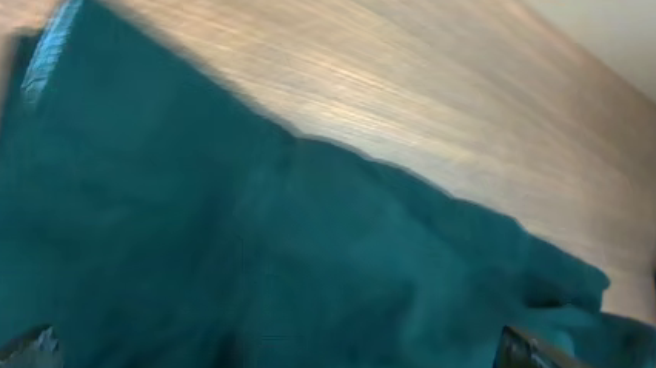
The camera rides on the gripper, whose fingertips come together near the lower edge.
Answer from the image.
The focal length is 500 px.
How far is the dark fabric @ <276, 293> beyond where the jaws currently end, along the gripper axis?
11.6 centimeters ahead.

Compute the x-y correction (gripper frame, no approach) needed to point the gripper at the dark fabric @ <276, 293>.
It's 0.2 centimeters left and 8.2 centimeters down.

